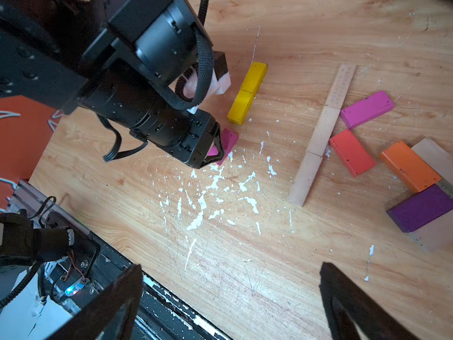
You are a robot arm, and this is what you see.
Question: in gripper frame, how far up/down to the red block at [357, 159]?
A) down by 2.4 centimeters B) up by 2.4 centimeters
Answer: A)

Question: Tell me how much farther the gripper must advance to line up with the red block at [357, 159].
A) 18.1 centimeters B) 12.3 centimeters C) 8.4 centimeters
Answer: A)

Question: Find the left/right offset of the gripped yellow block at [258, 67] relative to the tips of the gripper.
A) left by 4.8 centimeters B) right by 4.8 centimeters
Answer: B)

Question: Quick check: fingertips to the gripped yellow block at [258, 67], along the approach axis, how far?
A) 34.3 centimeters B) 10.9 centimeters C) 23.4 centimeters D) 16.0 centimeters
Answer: A)

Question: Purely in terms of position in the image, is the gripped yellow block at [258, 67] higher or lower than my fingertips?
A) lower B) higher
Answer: B)

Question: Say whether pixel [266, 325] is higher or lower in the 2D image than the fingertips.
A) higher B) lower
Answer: B)

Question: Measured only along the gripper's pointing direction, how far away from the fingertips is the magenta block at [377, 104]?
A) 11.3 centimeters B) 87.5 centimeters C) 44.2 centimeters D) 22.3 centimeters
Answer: D)

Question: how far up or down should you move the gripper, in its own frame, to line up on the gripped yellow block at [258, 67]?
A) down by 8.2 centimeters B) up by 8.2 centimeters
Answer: B)

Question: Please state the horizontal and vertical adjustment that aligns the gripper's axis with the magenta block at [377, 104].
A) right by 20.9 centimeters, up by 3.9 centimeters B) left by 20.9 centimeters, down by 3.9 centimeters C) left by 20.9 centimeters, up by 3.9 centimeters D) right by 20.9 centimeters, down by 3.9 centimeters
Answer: A)

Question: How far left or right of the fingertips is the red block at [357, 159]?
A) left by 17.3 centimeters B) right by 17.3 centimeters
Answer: B)

